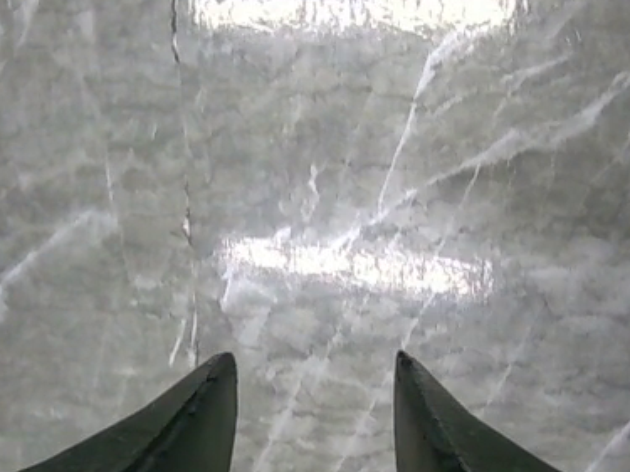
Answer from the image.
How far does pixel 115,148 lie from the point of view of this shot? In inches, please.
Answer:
Approximately 10.3 in
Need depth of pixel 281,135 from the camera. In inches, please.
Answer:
Approximately 9.0 in
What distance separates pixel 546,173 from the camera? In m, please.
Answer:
Approximately 0.195 m
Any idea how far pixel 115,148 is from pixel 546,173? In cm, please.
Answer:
Approximately 16.1 cm
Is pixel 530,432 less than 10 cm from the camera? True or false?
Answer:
False
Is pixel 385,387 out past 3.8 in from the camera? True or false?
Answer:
True
